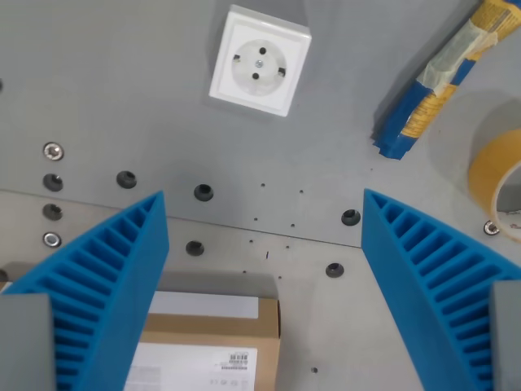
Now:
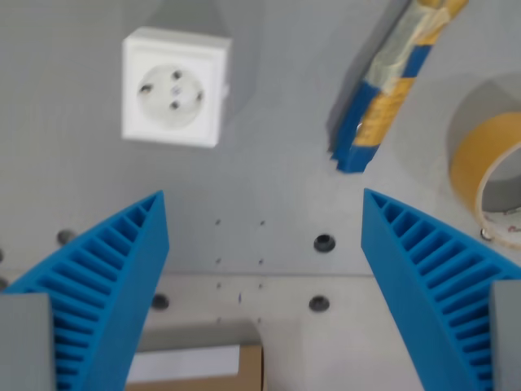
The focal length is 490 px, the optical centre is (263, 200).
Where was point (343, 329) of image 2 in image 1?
[351, 296]
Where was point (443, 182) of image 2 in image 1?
[461, 180]
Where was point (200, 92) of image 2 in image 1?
[283, 68]
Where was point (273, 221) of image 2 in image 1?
[310, 191]
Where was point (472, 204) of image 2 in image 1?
[488, 199]
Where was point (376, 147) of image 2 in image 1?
[415, 139]
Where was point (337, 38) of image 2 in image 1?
[399, 41]
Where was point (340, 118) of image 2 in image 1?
[387, 110]
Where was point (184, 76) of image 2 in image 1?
[268, 53]
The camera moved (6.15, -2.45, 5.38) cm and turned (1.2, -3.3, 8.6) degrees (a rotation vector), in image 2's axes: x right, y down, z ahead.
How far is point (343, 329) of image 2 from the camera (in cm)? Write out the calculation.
Same point in image 1: (351, 296)
Lens distortion: small
With the camera's turn undone = (351, 296) rotated by (-1.2, 3.3, -8.6) degrees = (395, 291)
Parallax in x = 395 - 343 = 52 px
Pixels from centre = 395 - 263 = 132 px
Depth = (focal length * move right - pixels from centre * move ahead) / parallax = (490 * 6.15 - 132 * 5.38) / 52 = (3013.5 - 710.16) / 52 = 2303.34 / 52 = 44.3 cm
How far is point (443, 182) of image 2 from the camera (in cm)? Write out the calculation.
Same point in image 1: (461, 180)
Lens distortion: small
With the camera's turn undone = (461, 180) rotated by (-1.2, 3.3, -8.6) degrees = (490, 158)
Parallax in x = 490 - 443 = 47 px
Pixels from centre = 490 - 263 = 227 px
Depth = (focal length * move right - pixels from centre * move ahead) / parallax = (490 * 6.15 - 227 * 5.38) / 47 = (3013.5 - 1221.26) / 47 = 1792.24 / 47 = 38.1 cm
